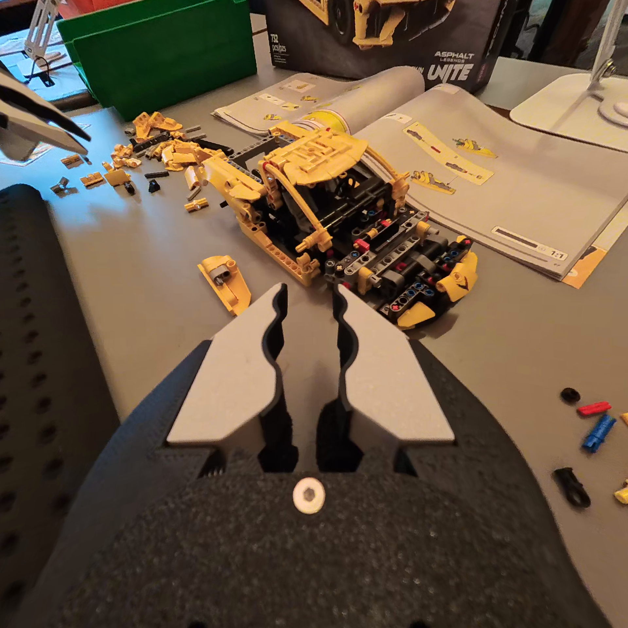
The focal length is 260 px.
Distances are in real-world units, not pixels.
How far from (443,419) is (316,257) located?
15.9 cm

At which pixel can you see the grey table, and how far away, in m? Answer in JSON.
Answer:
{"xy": [136, 271], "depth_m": 0.248}

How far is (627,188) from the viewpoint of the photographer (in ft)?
0.762

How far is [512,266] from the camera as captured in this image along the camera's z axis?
204 mm

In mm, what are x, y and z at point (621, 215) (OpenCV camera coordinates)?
(254, -81, 218)

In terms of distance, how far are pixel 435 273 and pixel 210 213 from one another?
23.5 cm

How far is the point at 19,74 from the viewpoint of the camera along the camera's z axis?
2.272ft

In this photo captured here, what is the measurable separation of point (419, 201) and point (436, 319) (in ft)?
0.423

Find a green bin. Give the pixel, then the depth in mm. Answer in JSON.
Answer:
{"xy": [163, 58], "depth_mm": 418}

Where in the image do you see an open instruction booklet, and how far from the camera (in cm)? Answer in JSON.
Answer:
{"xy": [493, 176], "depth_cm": 26.1}

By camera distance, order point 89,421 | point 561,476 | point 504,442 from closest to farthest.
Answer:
point 504,442
point 561,476
point 89,421

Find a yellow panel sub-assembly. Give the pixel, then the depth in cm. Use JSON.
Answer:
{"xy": [226, 282], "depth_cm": 22.3}

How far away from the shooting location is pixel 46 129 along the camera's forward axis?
292 mm

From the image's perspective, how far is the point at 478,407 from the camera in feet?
0.232

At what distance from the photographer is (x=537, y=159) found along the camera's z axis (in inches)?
10.56

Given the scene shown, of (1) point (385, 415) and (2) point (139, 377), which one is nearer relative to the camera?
(1) point (385, 415)

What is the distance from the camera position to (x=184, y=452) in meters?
0.061

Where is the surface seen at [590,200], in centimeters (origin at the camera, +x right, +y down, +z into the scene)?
(24.2, -10.0, 23.0)

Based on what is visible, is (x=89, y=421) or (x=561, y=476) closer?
(x=561, y=476)

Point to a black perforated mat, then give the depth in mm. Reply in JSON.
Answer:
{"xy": [30, 340], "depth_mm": 193}

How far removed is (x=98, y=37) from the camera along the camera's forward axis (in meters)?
0.366

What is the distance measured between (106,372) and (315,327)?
0.513 ft
